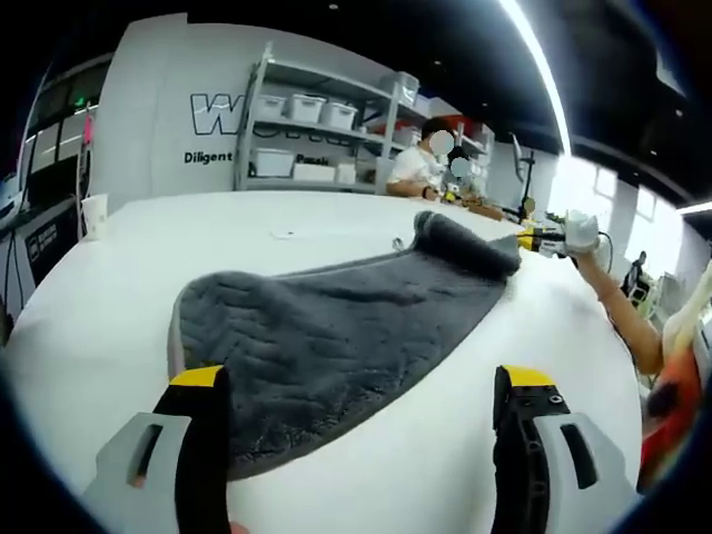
| measured depth of the surface at (422,240) | 37.2 centimetres |
| the surface at (536,292) camera distance | 34.0 centimetres |
| measured depth of the surface at (366,146) | 287.5 centimetres |
| the surface at (278,213) distance to camera | 54.5 centimetres |
| measured depth of the surface at (279,256) | 30.6 centimetres |
| the surface at (327,198) camera range | 86.4 centimetres |
